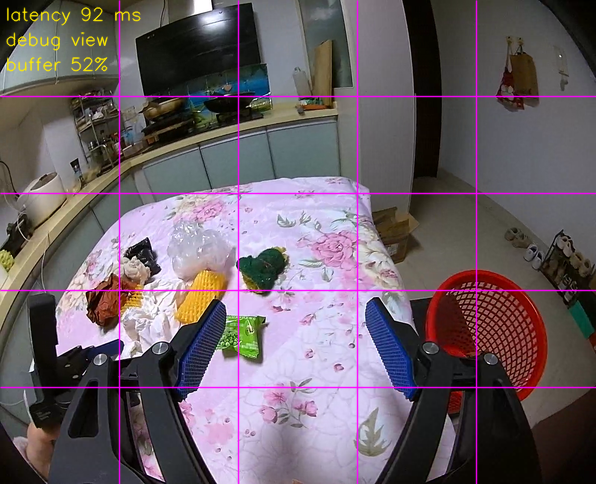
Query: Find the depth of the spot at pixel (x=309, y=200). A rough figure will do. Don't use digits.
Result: Four hundred forty-two millimetres
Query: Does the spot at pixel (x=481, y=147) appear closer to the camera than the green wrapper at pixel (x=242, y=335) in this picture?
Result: No
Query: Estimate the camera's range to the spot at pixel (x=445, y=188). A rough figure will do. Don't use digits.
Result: One thousand eight hundred eight millimetres
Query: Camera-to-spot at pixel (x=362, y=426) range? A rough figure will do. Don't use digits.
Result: One hundred thirty-eight millimetres
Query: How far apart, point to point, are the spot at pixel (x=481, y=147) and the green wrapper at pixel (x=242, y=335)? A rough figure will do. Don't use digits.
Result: Two thousand two hundred forty-eight millimetres
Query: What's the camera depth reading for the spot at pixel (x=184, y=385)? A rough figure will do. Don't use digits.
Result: Sixty-two millimetres
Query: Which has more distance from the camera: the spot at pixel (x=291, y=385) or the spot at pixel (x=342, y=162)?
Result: The spot at pixel (x=342, y=162)
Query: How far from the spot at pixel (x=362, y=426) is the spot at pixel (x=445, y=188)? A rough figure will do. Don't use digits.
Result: Two thousand two hundred sixty-nine millimetres
